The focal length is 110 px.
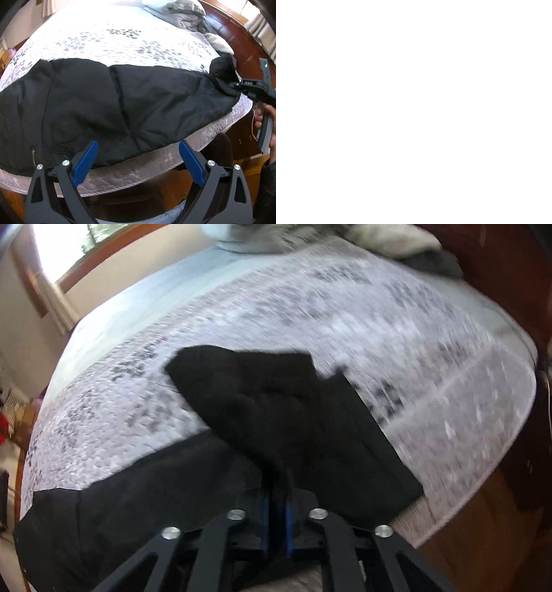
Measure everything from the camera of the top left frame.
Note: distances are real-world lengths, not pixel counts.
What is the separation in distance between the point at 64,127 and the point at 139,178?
15.3cm

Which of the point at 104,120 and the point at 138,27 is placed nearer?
the point at 104,120

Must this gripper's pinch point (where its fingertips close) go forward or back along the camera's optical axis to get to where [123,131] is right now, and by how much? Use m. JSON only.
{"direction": "forward", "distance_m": 0.027}

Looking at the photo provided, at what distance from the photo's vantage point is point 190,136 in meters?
0.242

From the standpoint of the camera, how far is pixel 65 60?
0.168 metres

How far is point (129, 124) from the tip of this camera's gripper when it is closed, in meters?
0.040

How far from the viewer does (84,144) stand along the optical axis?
0.136m

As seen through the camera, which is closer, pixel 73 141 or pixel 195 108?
pixel 73 141

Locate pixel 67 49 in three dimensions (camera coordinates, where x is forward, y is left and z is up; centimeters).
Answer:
(27.0, 26.2, 23.6)

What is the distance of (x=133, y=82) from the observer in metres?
0.195

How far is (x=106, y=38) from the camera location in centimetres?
35.0

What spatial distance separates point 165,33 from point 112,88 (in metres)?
0.642

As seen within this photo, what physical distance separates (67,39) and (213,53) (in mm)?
939

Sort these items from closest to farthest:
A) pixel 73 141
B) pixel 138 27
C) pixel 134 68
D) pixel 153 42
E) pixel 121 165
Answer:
pixel 73 141
pixel 121 165
pixel 134 68
pixel 153 42
pixel 138 27

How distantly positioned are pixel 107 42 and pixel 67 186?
17.19 inches

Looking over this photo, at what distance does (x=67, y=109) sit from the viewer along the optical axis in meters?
0.143

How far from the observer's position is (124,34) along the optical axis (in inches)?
15.75

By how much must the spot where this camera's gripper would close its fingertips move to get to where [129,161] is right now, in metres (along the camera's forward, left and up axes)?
(0.041, 0.015, -0.049)

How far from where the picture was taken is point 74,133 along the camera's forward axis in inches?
5.35

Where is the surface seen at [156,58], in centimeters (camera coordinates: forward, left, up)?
(34.2, -6.5, 19.8)

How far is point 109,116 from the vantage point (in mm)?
155

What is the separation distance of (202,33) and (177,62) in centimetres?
82.6

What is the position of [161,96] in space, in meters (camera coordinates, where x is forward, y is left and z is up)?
(0.200, -0.044, 0.033)

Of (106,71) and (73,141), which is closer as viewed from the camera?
(73,141)

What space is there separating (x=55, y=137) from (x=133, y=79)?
172 millimetres

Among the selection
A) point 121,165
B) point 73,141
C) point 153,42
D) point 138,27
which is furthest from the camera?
point 138,27

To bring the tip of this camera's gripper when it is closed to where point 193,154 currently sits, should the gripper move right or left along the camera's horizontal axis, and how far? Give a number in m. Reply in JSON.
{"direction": "right", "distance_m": 0.049}
